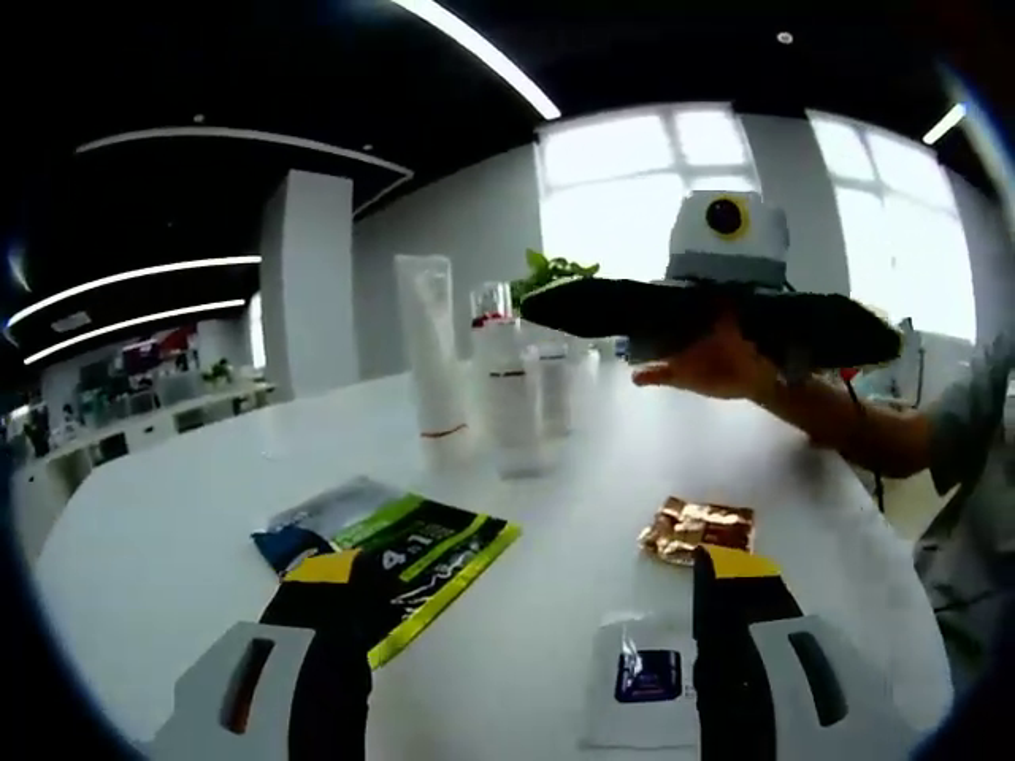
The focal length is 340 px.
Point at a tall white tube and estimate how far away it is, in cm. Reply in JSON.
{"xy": [425, 341], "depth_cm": 26.7}
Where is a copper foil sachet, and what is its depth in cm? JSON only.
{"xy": [698, 528], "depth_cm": 15.6}
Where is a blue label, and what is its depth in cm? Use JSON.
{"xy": [646, 679], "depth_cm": 7.7}
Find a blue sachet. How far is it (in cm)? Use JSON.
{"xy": [306, 527], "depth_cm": 18.0}
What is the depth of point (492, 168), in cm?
248.1
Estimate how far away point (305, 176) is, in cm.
199.9
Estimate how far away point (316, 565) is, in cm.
7.8
